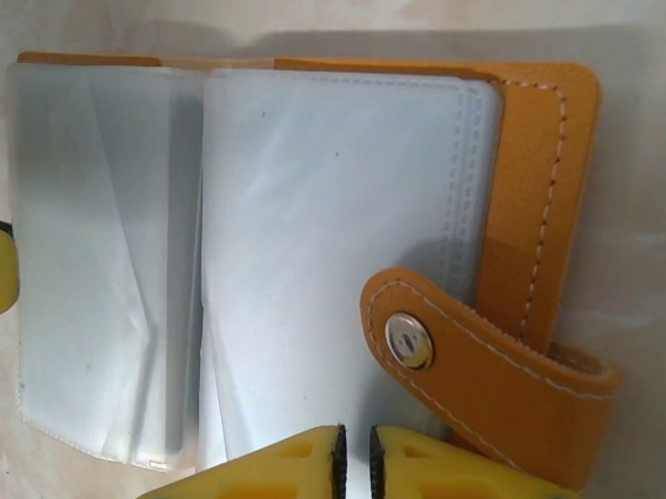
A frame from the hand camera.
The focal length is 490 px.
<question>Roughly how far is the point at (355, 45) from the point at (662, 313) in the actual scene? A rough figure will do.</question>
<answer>70 mm</answer>
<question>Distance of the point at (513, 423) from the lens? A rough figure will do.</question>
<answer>66 mm</answer>
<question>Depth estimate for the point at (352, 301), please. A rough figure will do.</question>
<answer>87 mm</answer>
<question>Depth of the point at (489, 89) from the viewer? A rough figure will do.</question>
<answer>70 mm</answer>
